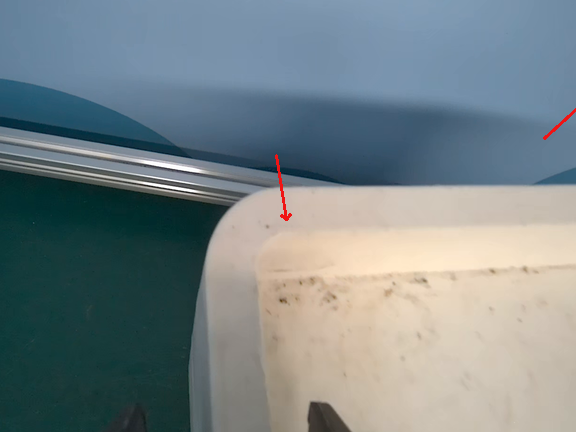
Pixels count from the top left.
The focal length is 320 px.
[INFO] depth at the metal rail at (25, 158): 10.8 inches.
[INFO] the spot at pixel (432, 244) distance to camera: 5.2 inches.
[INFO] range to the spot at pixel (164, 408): 11.2 inches.
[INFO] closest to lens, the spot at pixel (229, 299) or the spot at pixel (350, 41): The spot at pixel (229, 299).
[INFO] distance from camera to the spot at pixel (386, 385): 5.0 inches.
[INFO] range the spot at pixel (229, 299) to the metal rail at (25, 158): 12.3 inches.
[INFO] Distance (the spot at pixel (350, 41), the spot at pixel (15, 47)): 10.9 inches.
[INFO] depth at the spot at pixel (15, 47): 9.3 inches.
